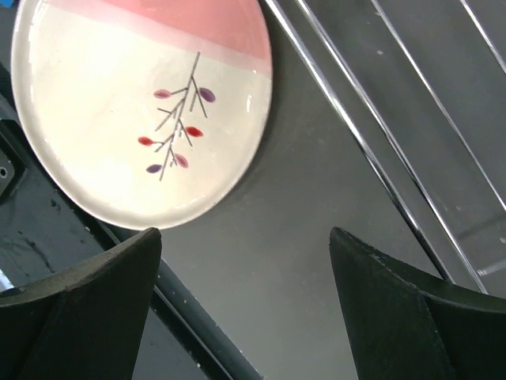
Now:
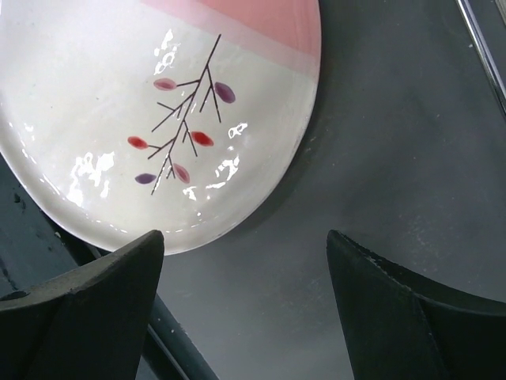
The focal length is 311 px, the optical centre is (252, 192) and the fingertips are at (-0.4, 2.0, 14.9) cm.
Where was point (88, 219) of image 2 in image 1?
[114, 207]
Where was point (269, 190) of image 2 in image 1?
[247, 165]
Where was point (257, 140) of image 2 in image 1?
[234, 127]
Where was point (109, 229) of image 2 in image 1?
[130, 212]
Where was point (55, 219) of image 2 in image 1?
[88, 210]
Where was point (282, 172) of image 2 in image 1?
[255, 149]
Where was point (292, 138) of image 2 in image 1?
[258, 121]
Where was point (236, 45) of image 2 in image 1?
[211, 59]
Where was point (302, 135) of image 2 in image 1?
[266, 118]
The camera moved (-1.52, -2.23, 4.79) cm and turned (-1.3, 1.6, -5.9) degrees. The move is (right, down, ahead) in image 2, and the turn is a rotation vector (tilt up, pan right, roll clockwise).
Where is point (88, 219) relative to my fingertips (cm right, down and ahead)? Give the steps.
In image 1: (114, 207)
Lens distortion: small
Without the rotation = (114, 207) rotated by (1.3, -1.6, 5.9) degrees = (103, 185)
Shift in y = 185 − 219 = -34 px
Pixels from centre = 185 − 192 = -7 px
Depth = (focal length × move down − pixels from centre × move ahead) ÷ shift = (311 × (-2.23) − (-7) × 4.79) ÷ (-34) = (-693.53 − (-33.53)) ÷ (-34) = -660 ÷ (-34) = 19.4 cm
Right of the camera = (x − centre x) × depth ÷ focal length = (88 − 252) × 19.4 ÷ 311 = -10.2 cm
Down from the camera = (y − centre y) × depth ÷ focal length = (219 − 192) × 19.4 ÷ 311 = 1.7 cm
Offset = (right, down, depth) − fingertips = (-10.2, 1.7, 19.4) − (-0.4, 2.0, 14.9) = (-9.8, -0.3, 4.5) cm
Would closing now pinch that exact spot? no
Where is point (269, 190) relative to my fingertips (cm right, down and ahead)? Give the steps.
In image 1: (247, 165)
Lens distortion: small
Without the rotation = (247, 165) rotated by (1.3, -1.6, 5.9) degrees = (241, 157)
Shift in y = 157 − 190 = -33 px
Pixels from centre = 157 − 192 = -35 px
Depth = (focal length × move down − pixels from centre × move ahead) ÷ shift = (311 × (-2.23) − (-35) × 4.79) ÷ (-33) = (-693.53 − (-167.65)) ÷ (-33) = -525.88 ÷ (-33) = 15.9 cm
Right of the camera = (x − centre x) × depth ÷ focal length = (269 − 252) × 15.9 ÷ 311 = 0.9 cm
Down from the camera = (y − centre y) × depth ÷ focal length = (190 − 192) × 15.9 ÷ 311 = -0.1 cm
Offset = (right, down, depth) − fingertips = (0.9, -0.1, 15.9) − (-0.4, 2.0, 14.9) = (1.3, -2.1, 1.0) cm
Would closing now pinch that exact spot? no
